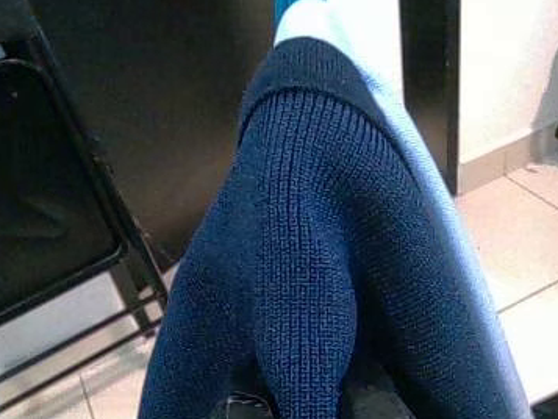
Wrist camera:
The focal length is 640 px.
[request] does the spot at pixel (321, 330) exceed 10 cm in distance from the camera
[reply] nope
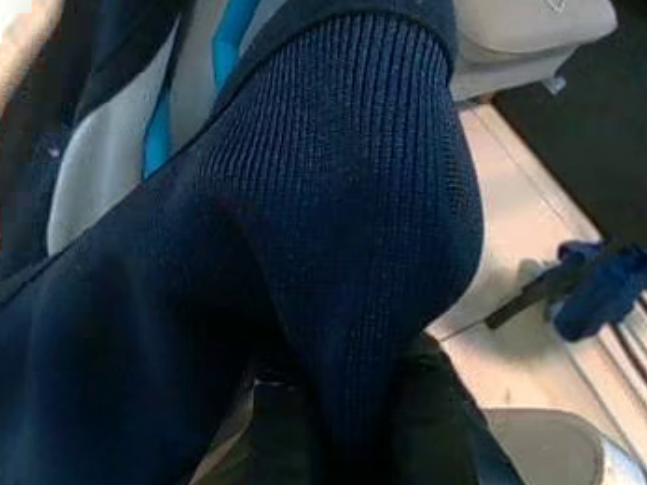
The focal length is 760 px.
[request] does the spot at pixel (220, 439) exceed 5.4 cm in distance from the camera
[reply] yep
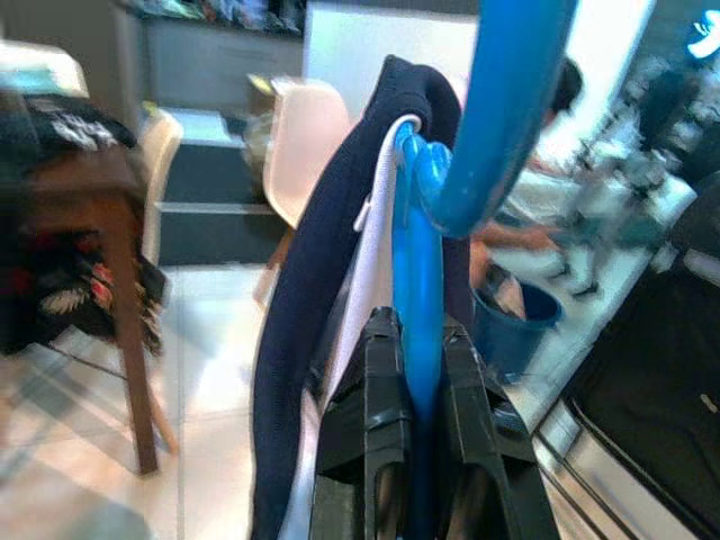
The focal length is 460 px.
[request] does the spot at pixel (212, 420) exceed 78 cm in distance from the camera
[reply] yep
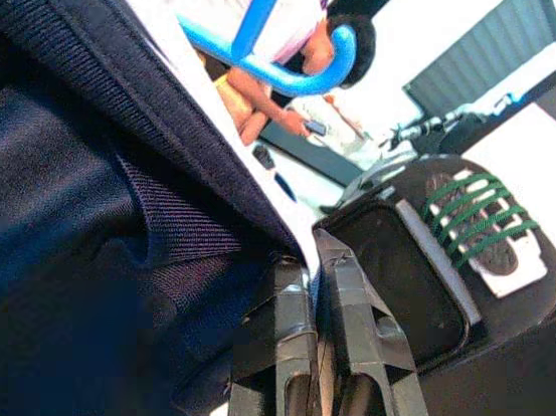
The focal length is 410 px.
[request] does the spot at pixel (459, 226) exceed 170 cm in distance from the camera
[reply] nope
